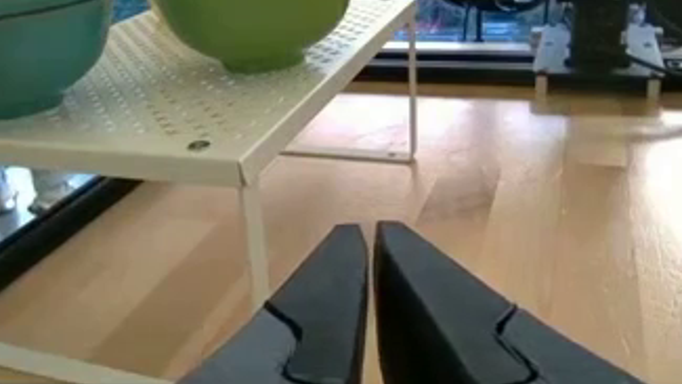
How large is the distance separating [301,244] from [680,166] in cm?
32.1

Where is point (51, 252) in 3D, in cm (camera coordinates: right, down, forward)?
(-21.5, 4.5, 49.8)

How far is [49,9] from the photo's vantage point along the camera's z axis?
28.7cm

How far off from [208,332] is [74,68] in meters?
0.17

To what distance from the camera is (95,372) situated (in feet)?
1.22

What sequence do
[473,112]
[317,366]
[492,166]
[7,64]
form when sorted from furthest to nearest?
[473,112], [492,166], [7,64], [317,366]

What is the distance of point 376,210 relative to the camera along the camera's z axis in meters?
0.52

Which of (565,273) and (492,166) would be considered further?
(492,166)

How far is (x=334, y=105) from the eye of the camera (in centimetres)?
76.7

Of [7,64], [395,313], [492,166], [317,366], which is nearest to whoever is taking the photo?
[317,366]

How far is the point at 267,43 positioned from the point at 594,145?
1.221 ft

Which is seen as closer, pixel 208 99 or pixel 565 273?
pixel 208 99

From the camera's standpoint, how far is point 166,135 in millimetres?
292

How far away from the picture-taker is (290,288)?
3.18 inches

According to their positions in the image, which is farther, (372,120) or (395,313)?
(372,120)

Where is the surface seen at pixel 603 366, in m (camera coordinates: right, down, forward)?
(0.024, 0.016, 0.064)

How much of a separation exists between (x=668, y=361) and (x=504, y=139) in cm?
31.3

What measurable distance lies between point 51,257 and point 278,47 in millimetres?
260

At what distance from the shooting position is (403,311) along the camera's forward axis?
8.4cm

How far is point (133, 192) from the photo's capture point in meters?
0.59

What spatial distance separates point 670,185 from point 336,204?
257 millimetres

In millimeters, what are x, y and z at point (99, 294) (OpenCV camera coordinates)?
(-159, 67, 446)

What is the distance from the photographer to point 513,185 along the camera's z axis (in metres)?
0.55
